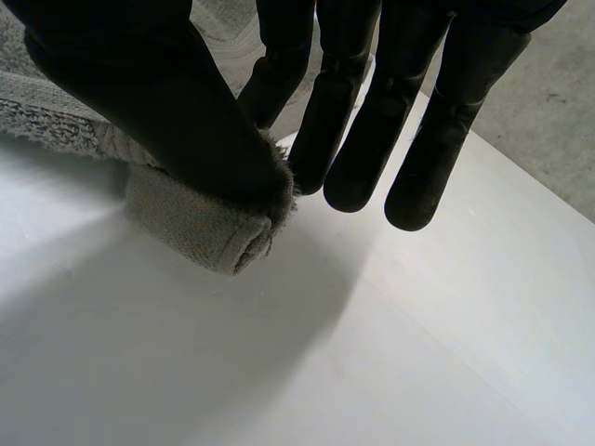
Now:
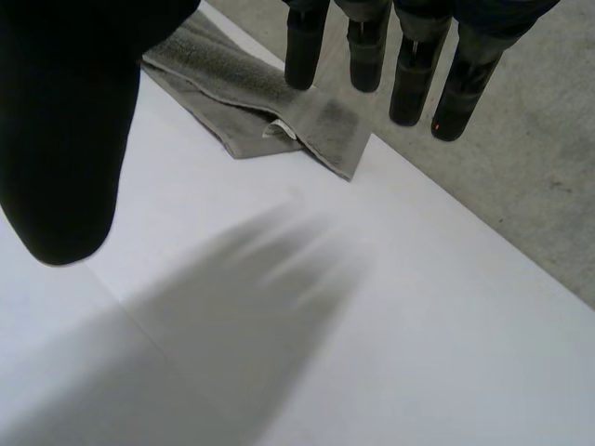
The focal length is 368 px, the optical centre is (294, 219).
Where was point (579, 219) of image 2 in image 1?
[572, 129]
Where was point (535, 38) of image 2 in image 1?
out of view
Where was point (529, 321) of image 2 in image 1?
[531, 211]
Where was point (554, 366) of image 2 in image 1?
[555, 243]
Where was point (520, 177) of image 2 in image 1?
[518, 92]
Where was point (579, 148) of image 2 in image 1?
[576, 57]
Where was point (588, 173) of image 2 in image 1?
[583, 82]
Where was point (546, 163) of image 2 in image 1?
[543, 76]
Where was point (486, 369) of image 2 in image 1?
[503, 235]
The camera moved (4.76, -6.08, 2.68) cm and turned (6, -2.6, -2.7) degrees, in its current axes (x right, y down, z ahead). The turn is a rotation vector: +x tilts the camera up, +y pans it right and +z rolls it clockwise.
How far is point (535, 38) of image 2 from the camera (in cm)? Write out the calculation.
Match in image 1: out of view, so can't triangulate
Estimated depth: about 49.3 cm
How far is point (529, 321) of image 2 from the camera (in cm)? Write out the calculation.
Match in image 1: (531, 211)
Lens distortion: small
Without the rotation = (531, 211) rotated by (-6, 2.6, 2.7) degrees = (556, 262)
Shift in y = 262 - 321 = -59 px
Pixels from centre = 262 - 219 = 43 px
Depth = (focal length * move down - pixels from centre * move ahead) / shift = (368 * (-6.08) - 43 * 2.68) / (-59) = (-2237.44 - 115.24) / (-59) = -2352.68 / (-59) = 39.9 cm
